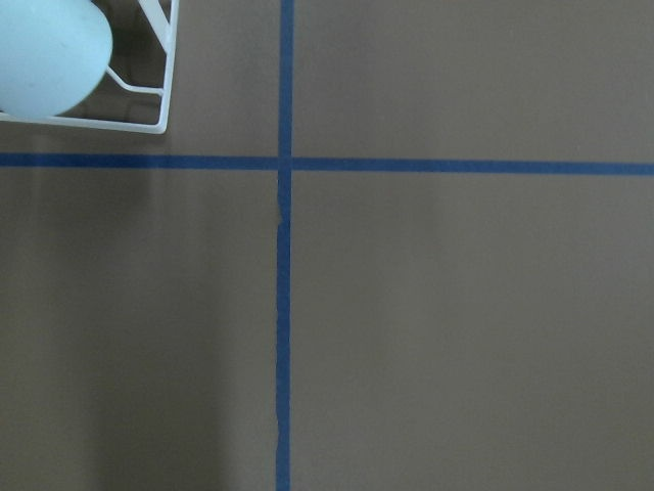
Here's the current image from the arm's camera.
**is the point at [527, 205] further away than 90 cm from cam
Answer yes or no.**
no

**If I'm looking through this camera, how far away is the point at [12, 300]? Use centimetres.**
32.1 cm

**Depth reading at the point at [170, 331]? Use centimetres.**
32.8 cm

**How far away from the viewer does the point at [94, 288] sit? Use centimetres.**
32.6 cm

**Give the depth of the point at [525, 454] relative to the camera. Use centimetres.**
34.2 cm

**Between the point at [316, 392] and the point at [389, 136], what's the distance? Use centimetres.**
19.3 cm

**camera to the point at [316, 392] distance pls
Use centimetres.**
33.3 cm

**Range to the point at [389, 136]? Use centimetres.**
35.0 cm

